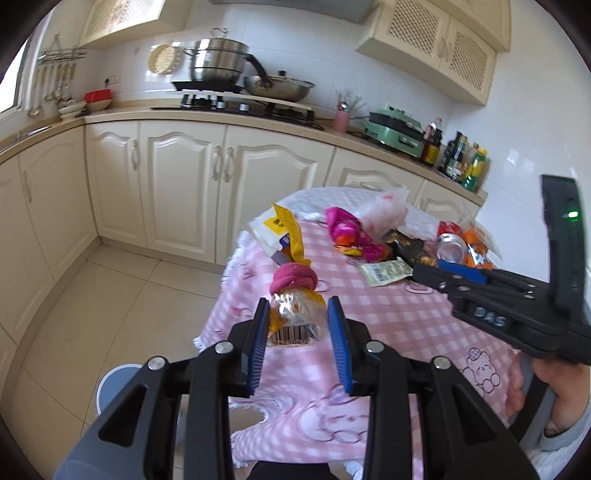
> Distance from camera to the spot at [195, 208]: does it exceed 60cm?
Yes.
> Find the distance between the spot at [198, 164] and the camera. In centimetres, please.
About 79.9cm.
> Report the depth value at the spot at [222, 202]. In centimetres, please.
About 89.8cm.
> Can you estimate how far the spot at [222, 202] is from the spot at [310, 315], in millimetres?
About 866mm.
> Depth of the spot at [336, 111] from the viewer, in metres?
About 1.058m.
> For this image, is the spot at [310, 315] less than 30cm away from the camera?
Yes.
